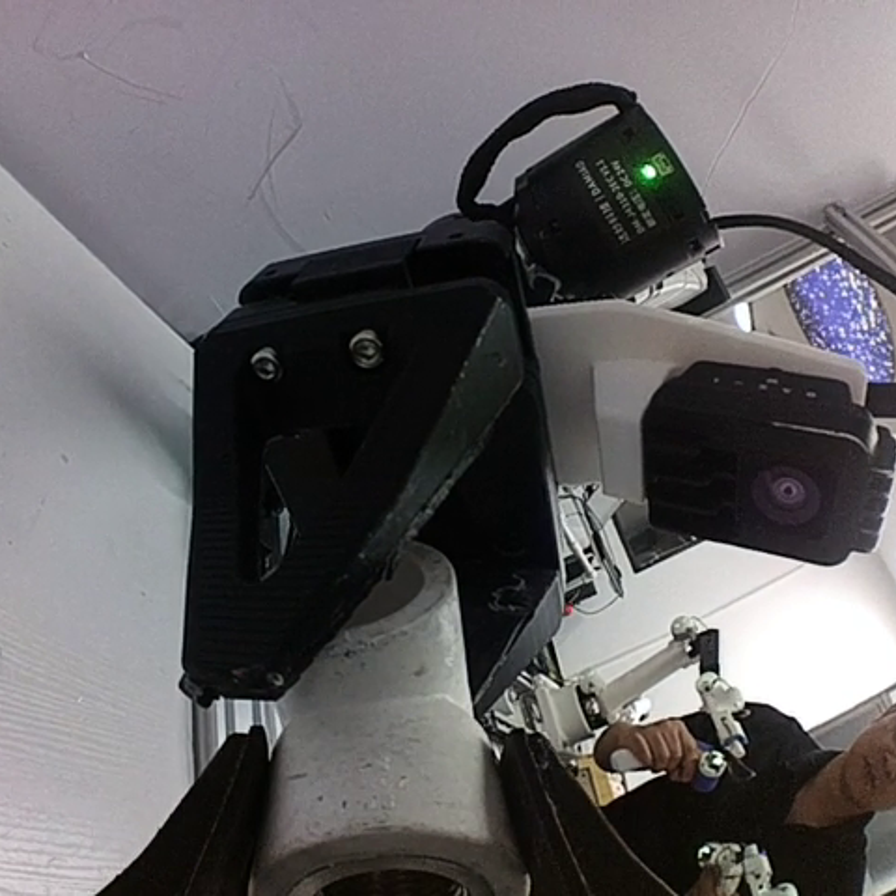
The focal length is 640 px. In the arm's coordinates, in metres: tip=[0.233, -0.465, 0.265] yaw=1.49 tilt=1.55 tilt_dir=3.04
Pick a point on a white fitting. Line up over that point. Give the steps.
White fitting: at (385, 783)
Going straight down, the gripper lands at: (395, 758)
Error right in the image ≈ -0.017 m
Error up in the image ≈ -0.016 m
Image right, in the arm's axes = (cos(yaw), sin(yaw)) = (cos(1.49), sin(1.49)) = (0.081, 0.997)
Image up, in the arm's axes = (-sin(yaw), cos(yaw)) = (-0.997, 0.081)
Move = error right * image right + error up * image up = -0.017 * (0.081, 0.997) + (-0.016) * (-0.997, 0.081) = (0.015, -0.018) m
New position = tip + move = (0.233, -0.465) + (0.015, -0.018) = (0.248, -0.483) m
Distance to move = sqrt(0.015^2 + (-0.018)^2) = 0.023 m
Lined up to begin with (within 0.02 m)? 0.023 >= 0.02, so no
